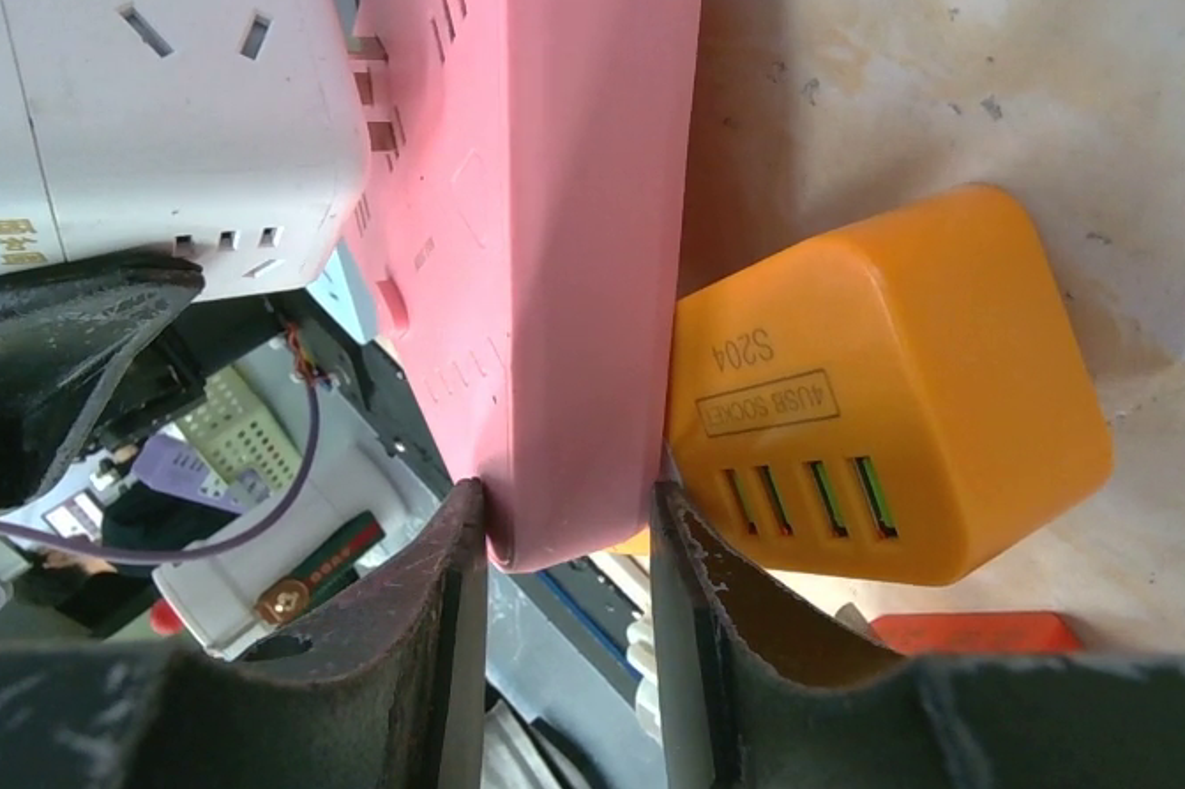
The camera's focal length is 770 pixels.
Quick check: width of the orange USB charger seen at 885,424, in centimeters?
about 6.6 cm
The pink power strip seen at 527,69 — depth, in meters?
about 0.098 m
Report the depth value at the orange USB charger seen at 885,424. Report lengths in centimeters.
about 9.8 cm
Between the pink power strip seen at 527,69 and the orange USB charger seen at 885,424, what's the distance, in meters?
about 0.065 m
